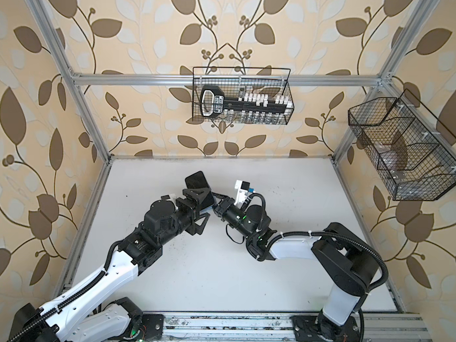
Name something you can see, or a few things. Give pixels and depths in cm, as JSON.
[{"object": "black tool with white bits", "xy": [249, 106], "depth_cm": 83.9}]
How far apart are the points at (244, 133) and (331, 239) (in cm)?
70.7
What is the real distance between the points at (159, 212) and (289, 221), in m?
0.636
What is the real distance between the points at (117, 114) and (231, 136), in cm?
53.2
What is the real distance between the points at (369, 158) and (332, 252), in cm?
47.0
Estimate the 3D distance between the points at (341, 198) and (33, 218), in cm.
117.7
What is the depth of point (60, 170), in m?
0.896
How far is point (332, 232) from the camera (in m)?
0.542
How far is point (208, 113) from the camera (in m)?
0.874
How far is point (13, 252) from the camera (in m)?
0.685
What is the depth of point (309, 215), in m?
1.019
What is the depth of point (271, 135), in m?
1.164
